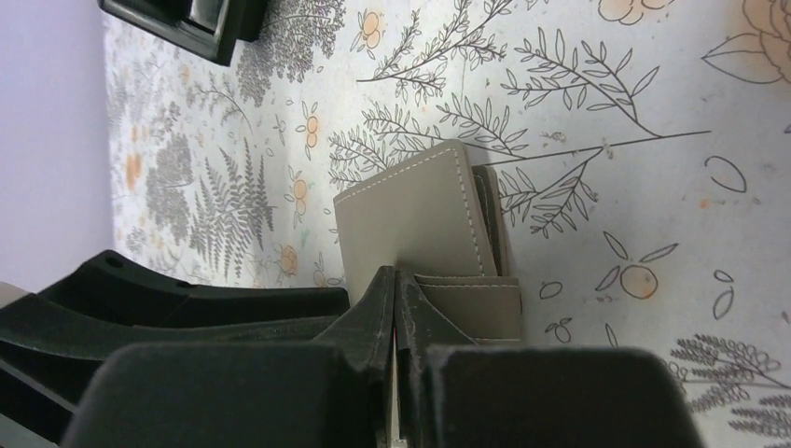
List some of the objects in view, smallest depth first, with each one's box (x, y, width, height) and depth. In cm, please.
- beige leather wallet: [334, 140, 188, 203], 14.0 cm
- black plastic part: [38, 250, 311, 78], 17.6 cm

